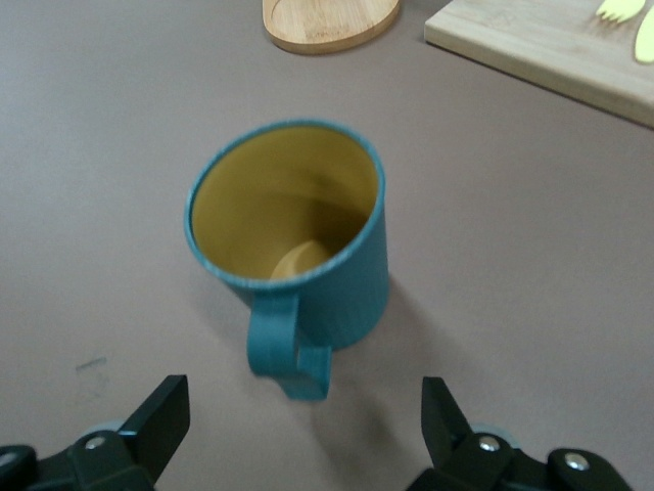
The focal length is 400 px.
Prompt: Robot, how far are your fingertips from the cup located at x=292, y=234? Measure in centimetres. A rough figure will do.
Response: 10 cm

